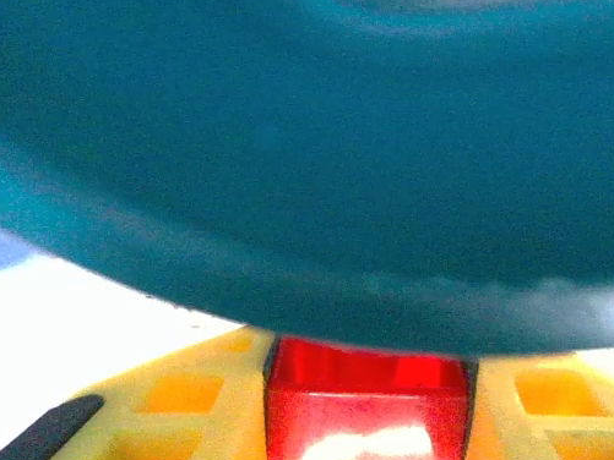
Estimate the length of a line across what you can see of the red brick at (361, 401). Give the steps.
Physical size ~ 2.7 cm
Edge pixels: (265, 401), (471, 401)
Size in the image = 471 - 265 = 206 px
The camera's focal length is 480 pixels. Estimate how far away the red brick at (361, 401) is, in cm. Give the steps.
Depth = focal length * physical size / size in the image = 480 * 2.7 / 206 = 6.3 cm
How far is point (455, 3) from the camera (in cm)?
8.0
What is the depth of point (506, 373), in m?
0.066
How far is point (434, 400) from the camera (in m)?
0.064
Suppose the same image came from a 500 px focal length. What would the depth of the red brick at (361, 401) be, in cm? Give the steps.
Depth = focal length * physical size / size in the image = 500 * 2.7 / 206 = 6.6 cm
